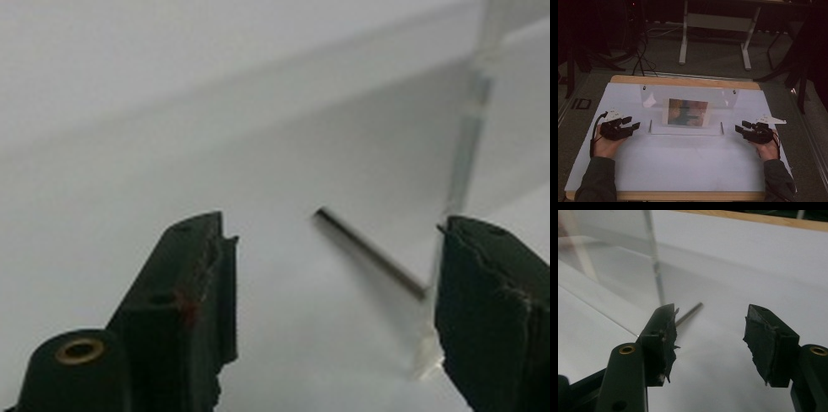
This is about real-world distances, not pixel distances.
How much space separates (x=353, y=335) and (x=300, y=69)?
0.14 m

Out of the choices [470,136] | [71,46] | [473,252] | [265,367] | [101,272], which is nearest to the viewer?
[473,252]

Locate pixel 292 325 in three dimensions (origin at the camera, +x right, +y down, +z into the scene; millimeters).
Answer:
(6, 39, 176)

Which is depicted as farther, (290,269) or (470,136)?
(470,136)

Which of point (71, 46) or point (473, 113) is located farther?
point (71, 46)

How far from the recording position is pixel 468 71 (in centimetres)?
27.1

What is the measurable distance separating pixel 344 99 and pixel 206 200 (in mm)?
87

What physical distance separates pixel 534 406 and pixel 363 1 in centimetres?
28.2

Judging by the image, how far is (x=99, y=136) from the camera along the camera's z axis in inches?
9.06

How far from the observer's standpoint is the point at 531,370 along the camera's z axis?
0.07 metres

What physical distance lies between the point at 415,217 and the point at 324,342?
6.6cm

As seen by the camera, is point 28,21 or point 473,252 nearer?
point 473,252

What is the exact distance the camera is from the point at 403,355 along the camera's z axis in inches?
6.69

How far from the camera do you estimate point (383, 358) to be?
0.17 metres

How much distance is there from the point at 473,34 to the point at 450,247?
0.788 feet

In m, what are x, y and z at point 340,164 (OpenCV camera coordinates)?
(0.027, -0.017, 0.227)

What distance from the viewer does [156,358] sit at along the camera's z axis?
0.07 m

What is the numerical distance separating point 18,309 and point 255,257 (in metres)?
0.08

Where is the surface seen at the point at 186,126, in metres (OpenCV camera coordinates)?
(-0.038, -0.034, 0.238)

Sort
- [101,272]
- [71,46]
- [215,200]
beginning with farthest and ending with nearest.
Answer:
[71,46]
[215,200]
[101,272]

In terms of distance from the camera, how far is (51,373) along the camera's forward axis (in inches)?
2.50

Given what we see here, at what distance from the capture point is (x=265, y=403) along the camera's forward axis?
6.20 inches

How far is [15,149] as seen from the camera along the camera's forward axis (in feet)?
0.73
